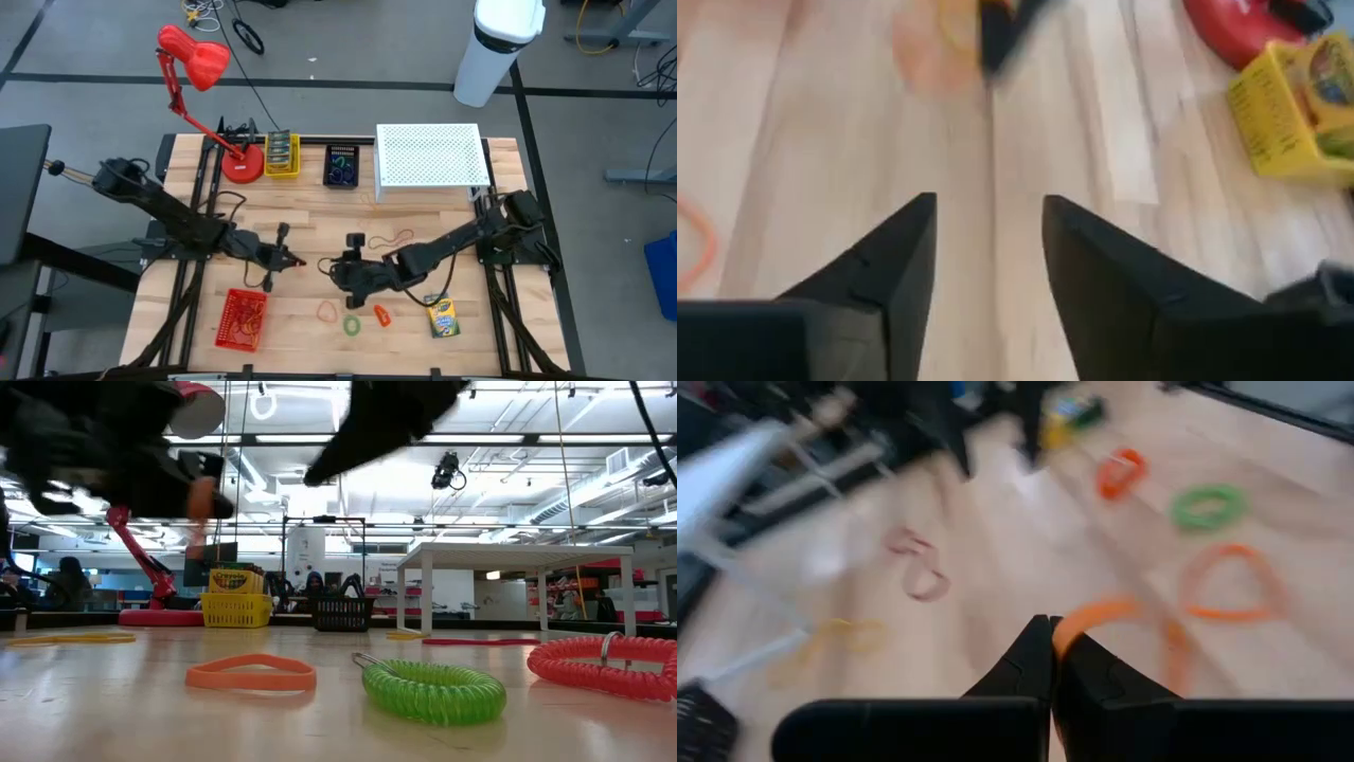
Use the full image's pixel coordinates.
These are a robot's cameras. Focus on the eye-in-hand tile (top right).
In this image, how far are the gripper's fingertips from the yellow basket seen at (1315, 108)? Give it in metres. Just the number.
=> 0.37
